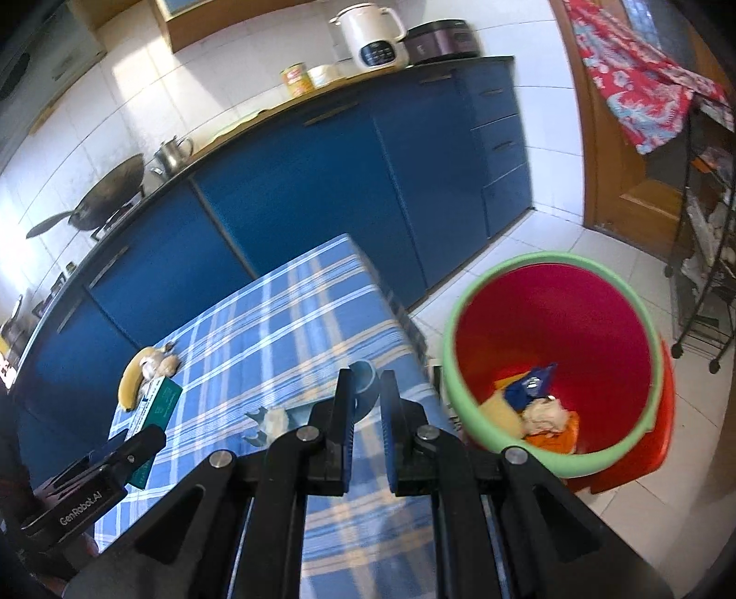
I need to know which of the spot at (226, 361) and the blue plastic scoop at pixel (364, 388) is farther from the camera. -> That's the spot at (226, 361).
What depth would a depth sensor at the camera report for the spot at (337, 148)? A rough figure will do. -> 25 in, roughly.
Could you check which is nearer to the camera, the spot at (432, 235) or the spot at (276, 169)? -> the spot at (276, 169)
So how far away from us is the spot at (389, 349) in this picture? A rough figure will do. -> It's roughly 10 in from the lens.
Is the spot at (252, 328) located more distant from the camera compared to the spot at (337, 127)? Reply YES or NO. -> NO
How far is the spot at (252, 328) away from the blue plastic scoop at pixel (364, 388)? A rough figure will do. -> approx 11 in
dist the spot at (276, 169) to the spot at (337, 148)? A rough figure will do. -> About 7 in apart.
